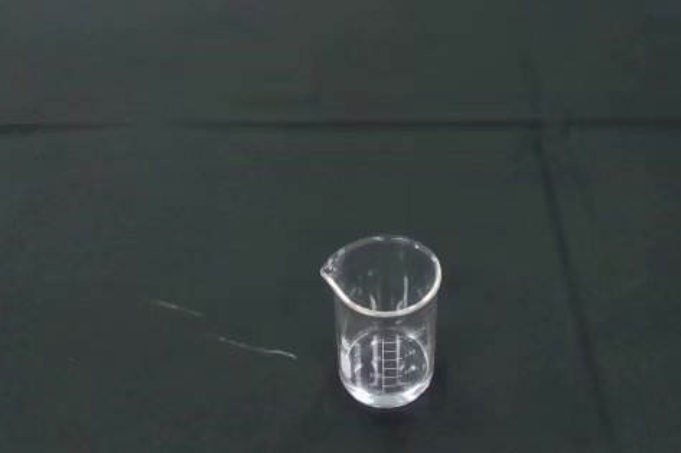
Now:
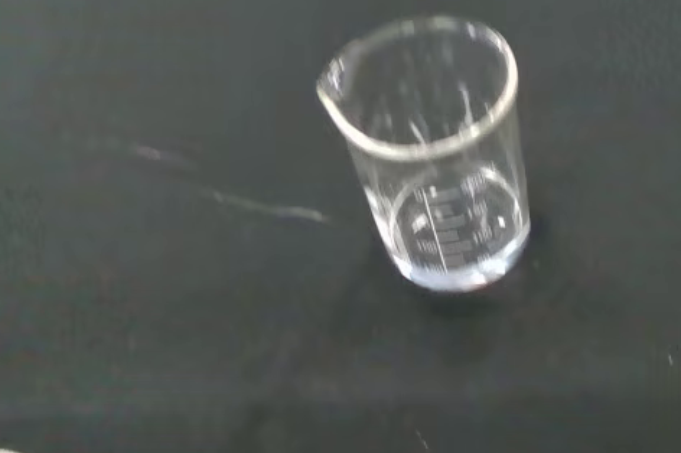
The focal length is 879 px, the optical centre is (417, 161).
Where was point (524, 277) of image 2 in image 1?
[428, 402]
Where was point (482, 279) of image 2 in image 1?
[401, 401]
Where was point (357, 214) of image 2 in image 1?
[320, 355]
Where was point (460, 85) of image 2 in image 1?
[405, 276]
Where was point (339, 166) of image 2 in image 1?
[305, 323]
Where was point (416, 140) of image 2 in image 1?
[372, 306]
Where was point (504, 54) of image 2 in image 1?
[434, 261]
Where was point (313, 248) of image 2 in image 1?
[291, 376]
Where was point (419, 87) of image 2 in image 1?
[376, 275]
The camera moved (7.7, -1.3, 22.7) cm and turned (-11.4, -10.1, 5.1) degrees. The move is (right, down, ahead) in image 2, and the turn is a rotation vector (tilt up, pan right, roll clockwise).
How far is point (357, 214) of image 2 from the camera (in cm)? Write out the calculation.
Match in image 1: (320, 355)
Lens distortion: small
Without the rotation = (320, 355) rotated by (11.4, 10.1, -5.1) degrees = (486, 177)
Shift in x = 486 − 357 = 129 px
Pixels from centre = 486 − 417 = 69 px
Depth = (focal length × move right − pixels from centre × move ahead) / shift = (879 × 7.7 − 69 × 22.7) / 129 = (6768.3 − 1566.3) / 129 = 5202 / 129 = 40.3 cm
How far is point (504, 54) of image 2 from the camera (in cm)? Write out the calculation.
Match in image 1: (434, 261)
Lens distortion: small
Without the rotation = (434, 261) rotated by (11.4, 10.1, -5.1) degrees = (592, 77)
Shift in x = 592 − 504 = 88 px
Pixels from centre = 592 − 417 = 175 px
Depth = (focal length × move right − pixels from centre × move ahead) / shift = (879 × 7.7 − 175 × 22.7) / 88 = (6768.3 − 3972.5) / 88 = 2795.8 / 88 = 31.8 cm
